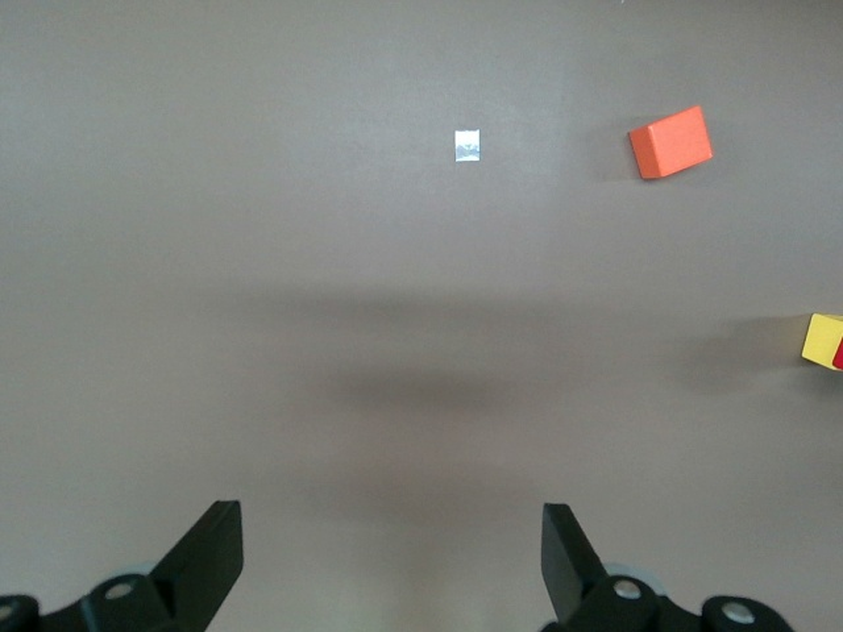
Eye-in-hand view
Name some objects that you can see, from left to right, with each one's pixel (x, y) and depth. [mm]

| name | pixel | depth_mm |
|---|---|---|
| silver square sticker | [466, 142] | 505 |
| orange block | [679, 141] | 464 |

